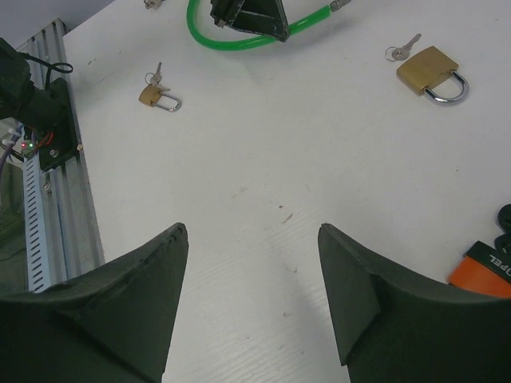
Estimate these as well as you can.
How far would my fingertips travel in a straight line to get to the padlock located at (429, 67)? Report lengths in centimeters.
About 30.4 centimeters.
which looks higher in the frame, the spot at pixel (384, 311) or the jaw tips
The jaw tips.
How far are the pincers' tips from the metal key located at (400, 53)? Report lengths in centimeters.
About 33.7 centimeters.
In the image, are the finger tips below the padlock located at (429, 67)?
Yes.
